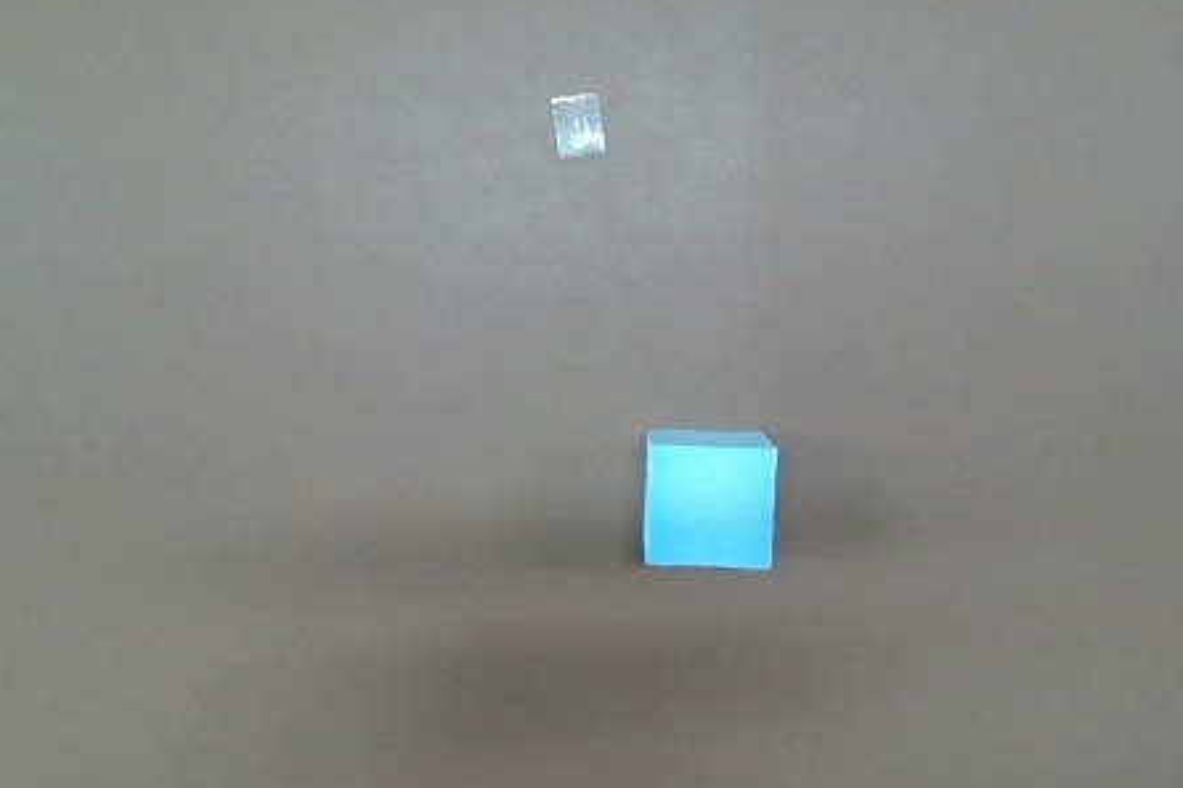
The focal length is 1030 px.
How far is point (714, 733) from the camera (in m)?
0.578
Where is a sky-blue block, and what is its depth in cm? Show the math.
Location: (709, 508)
Edge pixels: (645, 496), (775, 502)
Size in the image = sqrt((775 - 645)^2 + (502 - 496)^2) = 130 px
True size: about 6.4 cm
Depth = focal length * true size / size in the image = 1030 * 6.4 / 130 = 50.7 cm
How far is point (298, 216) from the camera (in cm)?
53.2
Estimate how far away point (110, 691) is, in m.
0.576
